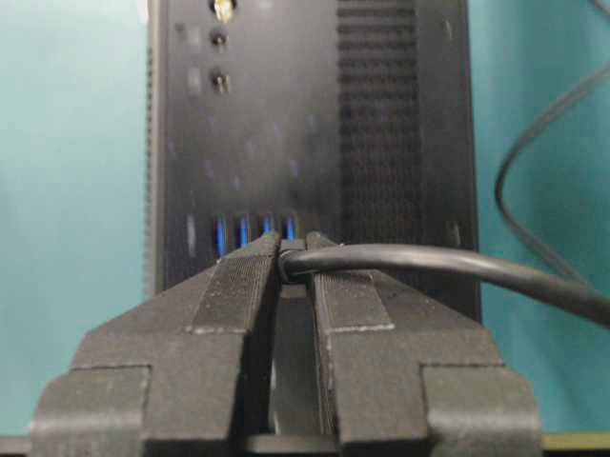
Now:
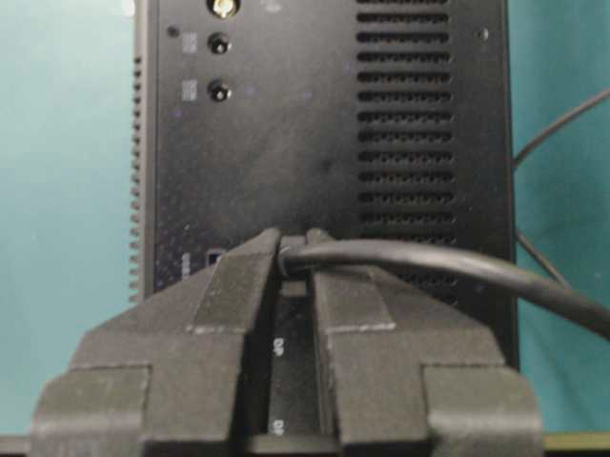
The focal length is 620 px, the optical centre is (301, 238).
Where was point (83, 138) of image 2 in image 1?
[103, 180]
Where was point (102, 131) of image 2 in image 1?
[120, 174]
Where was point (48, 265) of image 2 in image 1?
[69, 294]
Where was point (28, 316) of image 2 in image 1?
[50, 341]
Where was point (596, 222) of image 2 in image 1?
[572, 252]
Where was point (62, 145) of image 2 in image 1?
[84, 186]
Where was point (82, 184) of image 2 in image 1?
[101, 220]
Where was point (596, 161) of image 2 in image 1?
[570, 197]
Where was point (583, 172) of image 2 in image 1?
[559, 207]
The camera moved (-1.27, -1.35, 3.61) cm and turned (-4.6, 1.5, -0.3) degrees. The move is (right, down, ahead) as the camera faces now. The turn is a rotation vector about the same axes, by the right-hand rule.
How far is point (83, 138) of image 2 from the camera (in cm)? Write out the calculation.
Match in image 1: (103, 180)
Lens distortion: small
Without the rotation = (103, 180) rotated by (4.6, -1.5, 0.3) degrees = (83, 127)
Disparity in y = 127 - 138 = -11 px
Pixels from centre = 127 - 238 = -111 px
Depth = (focal length × move down - pixels from centre × move ahead) / disparity = (620 × (-1.35) - (-111) × 3.61) / (-11) = (-837 - (-400.71)) / (-11) = -436.29 / (-11) = 39.7 cm
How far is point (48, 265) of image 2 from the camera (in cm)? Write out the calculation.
Match in image 1: (69, 294)
Lens distortion: small
Without the rotation = (69, 294) rotated by (4.6, -1.5, 0.3) degrees = (51, 243)
Disparity in y = 243 - 265 = -22 px
Pixels from centre = 243 - 238 = 5 px
Depth = (focal length × move down - pixels from centre × move ahead) / disparity = (620 × (-1.35) - 5 × 3.61) / (-22) = (-837 - 18.05) / (-22) = -855.05 / (-22) = 38.9 cm
